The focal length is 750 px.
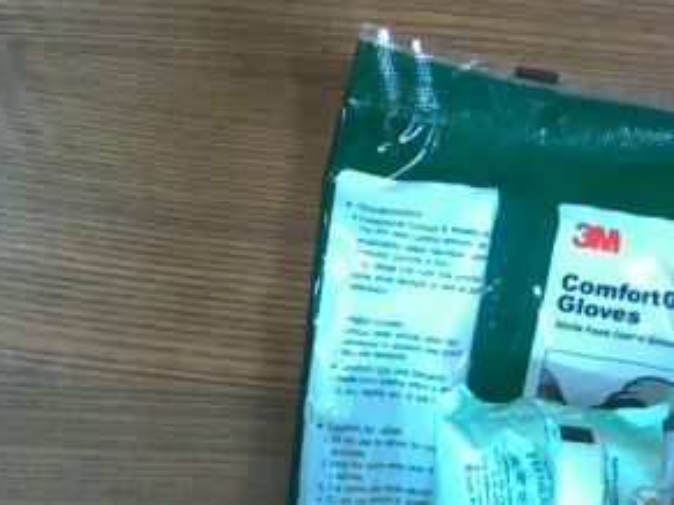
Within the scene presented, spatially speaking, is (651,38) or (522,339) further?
(651,38)

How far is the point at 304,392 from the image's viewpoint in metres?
0.231

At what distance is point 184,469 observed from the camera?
24.1 centimetres

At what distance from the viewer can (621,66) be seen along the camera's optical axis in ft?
0.851

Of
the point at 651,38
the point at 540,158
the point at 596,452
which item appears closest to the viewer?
the point at 596,452

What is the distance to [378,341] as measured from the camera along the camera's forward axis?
0.232 metres

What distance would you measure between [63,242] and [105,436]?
0.205 ft

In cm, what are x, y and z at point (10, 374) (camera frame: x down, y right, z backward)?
(3.8, -10.1, -23.4)

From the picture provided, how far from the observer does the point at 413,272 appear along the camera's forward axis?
23.3 cm

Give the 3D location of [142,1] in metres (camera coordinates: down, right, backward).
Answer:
(-0.081, -0.063, -0.238)

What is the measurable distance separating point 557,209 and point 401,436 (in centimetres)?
8.5

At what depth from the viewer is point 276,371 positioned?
24.4 centimetres

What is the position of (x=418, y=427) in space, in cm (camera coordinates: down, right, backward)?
(5.3, 2.5, -23.3)

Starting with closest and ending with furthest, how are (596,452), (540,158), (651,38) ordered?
(596,452)
(540,158)
(651,38)

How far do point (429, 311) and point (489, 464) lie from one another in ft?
0.160

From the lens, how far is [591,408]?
0.242 metres

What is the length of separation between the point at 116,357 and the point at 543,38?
177 millimetres

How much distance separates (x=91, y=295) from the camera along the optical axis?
237 mm

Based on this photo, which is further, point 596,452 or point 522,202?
point 522,202

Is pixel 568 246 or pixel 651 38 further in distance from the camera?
pixel 651 38

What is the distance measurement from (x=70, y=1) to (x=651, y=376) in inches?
8.72

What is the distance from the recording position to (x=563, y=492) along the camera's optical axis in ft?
0.686

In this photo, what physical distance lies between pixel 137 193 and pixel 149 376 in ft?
0.190
